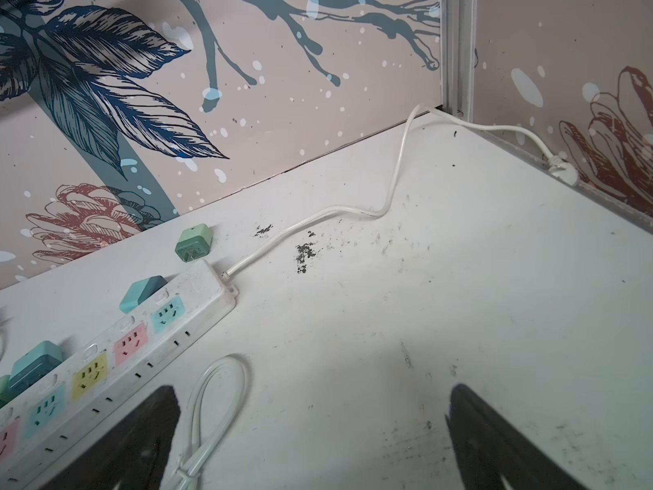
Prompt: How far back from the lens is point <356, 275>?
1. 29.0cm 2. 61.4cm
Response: 1. 29.0cm

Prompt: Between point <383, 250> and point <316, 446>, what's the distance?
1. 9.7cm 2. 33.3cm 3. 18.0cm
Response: 3. 18.0cm

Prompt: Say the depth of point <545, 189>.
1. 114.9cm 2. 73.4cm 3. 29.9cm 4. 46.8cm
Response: 3. 29.9cm

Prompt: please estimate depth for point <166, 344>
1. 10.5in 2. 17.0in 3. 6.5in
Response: 1. 10.5in

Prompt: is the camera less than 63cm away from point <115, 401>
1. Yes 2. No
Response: 1. Yes

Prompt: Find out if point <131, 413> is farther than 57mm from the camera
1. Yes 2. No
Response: 1. Yes

